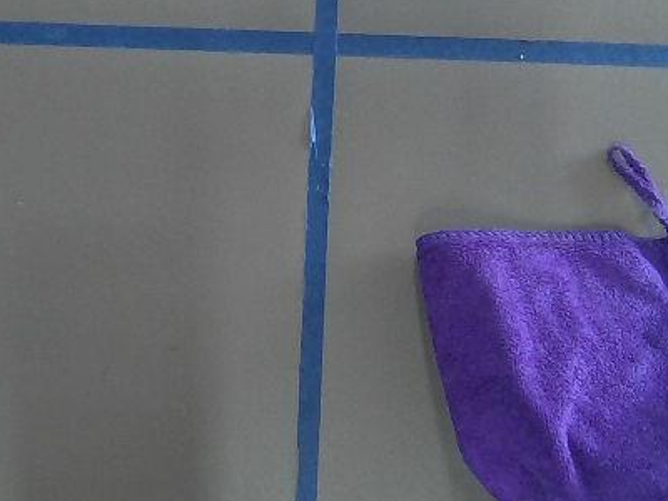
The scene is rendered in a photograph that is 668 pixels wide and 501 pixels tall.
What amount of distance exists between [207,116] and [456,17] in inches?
4.66

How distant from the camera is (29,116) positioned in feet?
1.122

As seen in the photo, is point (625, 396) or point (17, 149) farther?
point (17, 149)

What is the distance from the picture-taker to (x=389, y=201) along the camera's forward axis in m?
0.347

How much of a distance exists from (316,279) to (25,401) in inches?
5.58

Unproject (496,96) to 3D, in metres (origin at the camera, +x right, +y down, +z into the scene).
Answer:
(0.072, -0.068, 0.349)

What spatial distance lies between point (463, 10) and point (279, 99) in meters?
0.090

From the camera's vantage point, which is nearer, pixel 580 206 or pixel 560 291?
pixel 560 291

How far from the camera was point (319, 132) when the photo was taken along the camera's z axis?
1.135ft

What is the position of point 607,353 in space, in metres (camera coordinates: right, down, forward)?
(0.112, 0.042, 0.320)

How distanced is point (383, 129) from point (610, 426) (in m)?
0.156

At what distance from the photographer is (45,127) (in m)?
0.342

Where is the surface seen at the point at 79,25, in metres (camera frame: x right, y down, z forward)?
(-0.113, -0.100, 0.343)

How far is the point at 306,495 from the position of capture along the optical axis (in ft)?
1.128

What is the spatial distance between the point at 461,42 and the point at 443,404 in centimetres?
16.2

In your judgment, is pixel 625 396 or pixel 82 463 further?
pixel 82 463

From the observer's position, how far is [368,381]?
346mm

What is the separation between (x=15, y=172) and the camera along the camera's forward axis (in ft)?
1.120

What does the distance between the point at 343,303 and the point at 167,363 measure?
0.083m

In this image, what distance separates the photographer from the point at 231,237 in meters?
0.344

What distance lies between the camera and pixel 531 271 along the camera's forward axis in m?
0.329
